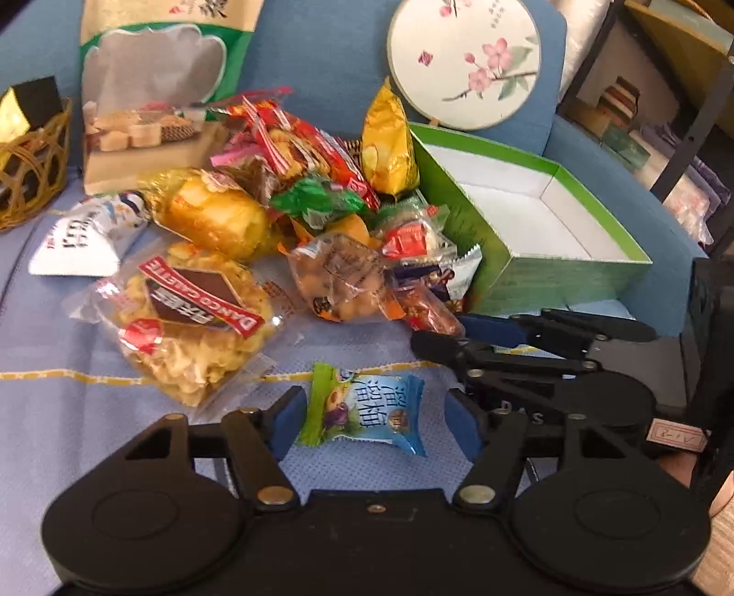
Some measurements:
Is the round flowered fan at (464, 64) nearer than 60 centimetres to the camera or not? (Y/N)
Y.
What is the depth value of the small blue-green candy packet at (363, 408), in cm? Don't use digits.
Sixteen centimetres.
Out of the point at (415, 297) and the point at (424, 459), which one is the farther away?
The point at (415, 297).
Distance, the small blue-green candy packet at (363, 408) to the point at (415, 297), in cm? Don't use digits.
Ten centimetres.
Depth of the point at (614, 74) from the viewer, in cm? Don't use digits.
Forty-three centimetres.
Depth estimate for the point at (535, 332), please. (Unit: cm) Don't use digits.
Twenty centimetres.
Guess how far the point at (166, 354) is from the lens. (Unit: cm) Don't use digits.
Thirteen centimetres.
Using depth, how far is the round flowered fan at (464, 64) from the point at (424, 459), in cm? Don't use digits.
Thirty-nine centimetres.
